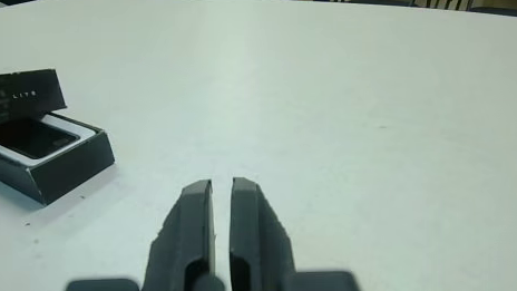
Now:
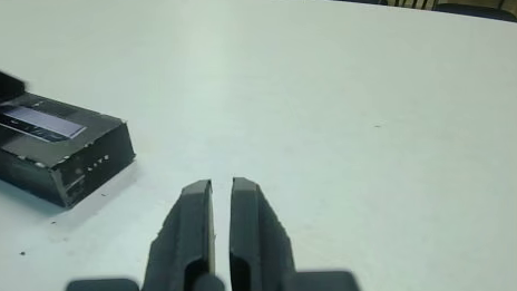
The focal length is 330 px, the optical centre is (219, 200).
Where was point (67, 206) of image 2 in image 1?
[44, 206]
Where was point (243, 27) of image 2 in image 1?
[254, 31]
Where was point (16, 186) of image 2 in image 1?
[0, 187]
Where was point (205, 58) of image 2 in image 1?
[211, 61]
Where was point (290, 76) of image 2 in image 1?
[295, 77]
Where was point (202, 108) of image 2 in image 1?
[199, 110]
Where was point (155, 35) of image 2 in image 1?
[165, 40]
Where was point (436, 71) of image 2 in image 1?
[455, 70]
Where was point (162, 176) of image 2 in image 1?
[145, 178]
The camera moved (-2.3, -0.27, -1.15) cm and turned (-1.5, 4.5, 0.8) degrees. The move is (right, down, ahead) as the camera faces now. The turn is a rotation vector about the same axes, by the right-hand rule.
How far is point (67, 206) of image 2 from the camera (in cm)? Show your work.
Same point in image 1: (44, 206)
Lens distortion: small
Without the rotation = (44, 206) rotated by (1.5, -4.5, -0.8) degrees = (9, 200)
Shift in x = 9 - 67 = -58 px
Pixels from centre = 9 - 219 = -210 px
Depth = (focal length * move right - pixels from centre * move ahead) / shift = (330 * (-2.3) - (-210) * (-1.15)) / (-58) = (-759 - 241.5) / (-58) = -1000.5 / (-58) = 17.2 cm
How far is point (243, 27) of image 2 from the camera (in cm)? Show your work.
Same point in image 1: (254, 31)
Lens distortion: small
Without the rotation = (254, 31) rotated by (1.5, -4.5, -0.8) degrees = (226, 21)
Shift in x = 226 - 243 = -17 px
Pixels from centre = 226 - 219 = 7 px
Depth = (focal length * move right - pixels from centre * move ahead) / shift = (330 * (-2.3) - 7 * (-1.15)) / (-17) = (-759 - (-8.05)) / (-17) = -750.95 / (-17) = 44.2 cm
